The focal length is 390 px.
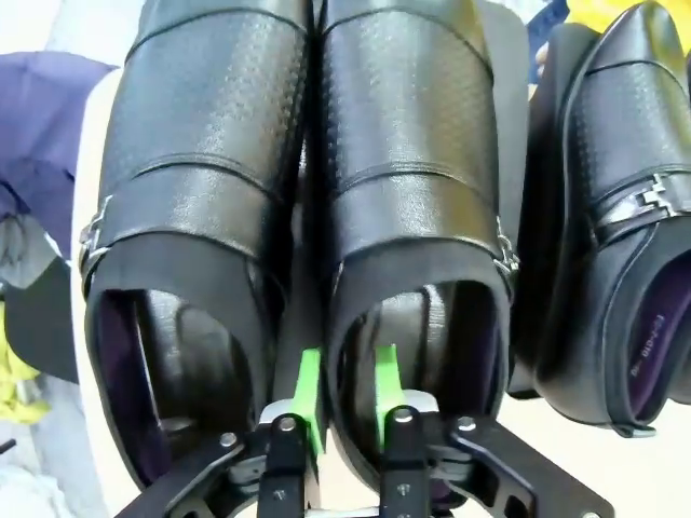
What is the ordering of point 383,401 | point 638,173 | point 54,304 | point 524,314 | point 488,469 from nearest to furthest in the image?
1. point 488,469
2. point 383,401
3. point 638,173
4. point 524,314
5. point 54,304

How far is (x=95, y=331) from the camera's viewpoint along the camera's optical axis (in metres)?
0.118

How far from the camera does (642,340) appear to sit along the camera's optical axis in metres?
0.167

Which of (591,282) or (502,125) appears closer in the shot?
(591,282)

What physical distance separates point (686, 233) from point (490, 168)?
9.8 cm

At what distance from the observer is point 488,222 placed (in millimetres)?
129

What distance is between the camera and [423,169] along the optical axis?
12.5cm

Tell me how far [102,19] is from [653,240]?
1.685m

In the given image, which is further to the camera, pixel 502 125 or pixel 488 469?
pixel 502 125

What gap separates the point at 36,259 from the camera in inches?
26.78

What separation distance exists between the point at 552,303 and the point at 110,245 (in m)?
0.207

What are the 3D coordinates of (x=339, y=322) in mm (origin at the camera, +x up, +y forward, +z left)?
(-17, 115, 2)

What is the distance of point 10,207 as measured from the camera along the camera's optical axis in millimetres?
557

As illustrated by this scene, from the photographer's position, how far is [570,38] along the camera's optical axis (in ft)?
0.594

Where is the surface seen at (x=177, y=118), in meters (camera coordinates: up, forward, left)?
(0.054, 0.128, 0.063)

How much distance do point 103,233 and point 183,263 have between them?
0.123 feet

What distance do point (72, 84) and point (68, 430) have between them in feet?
4.098

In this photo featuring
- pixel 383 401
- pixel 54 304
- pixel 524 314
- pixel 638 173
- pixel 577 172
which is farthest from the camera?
pixel 54 304

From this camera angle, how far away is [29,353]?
69.1 cm

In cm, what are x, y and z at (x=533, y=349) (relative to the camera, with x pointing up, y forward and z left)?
(-5.1, 21.6, -11.3)

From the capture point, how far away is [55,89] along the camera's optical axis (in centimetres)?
38.1

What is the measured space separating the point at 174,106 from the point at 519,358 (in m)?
0.237

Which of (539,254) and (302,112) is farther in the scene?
(539,254)
